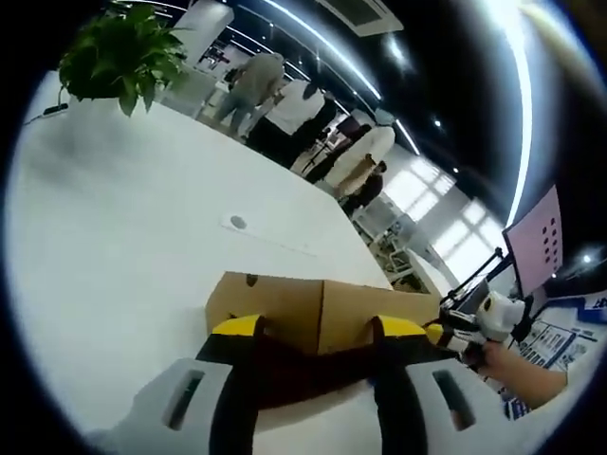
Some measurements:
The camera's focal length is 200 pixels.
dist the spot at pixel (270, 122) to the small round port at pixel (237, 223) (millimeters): 1565
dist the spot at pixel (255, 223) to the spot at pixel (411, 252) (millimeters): 2146
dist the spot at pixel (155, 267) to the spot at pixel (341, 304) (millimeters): 271
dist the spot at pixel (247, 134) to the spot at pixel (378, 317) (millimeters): 2288
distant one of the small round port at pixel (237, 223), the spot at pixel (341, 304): small round port at pixel (237, 223)
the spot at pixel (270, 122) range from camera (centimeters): 162.8
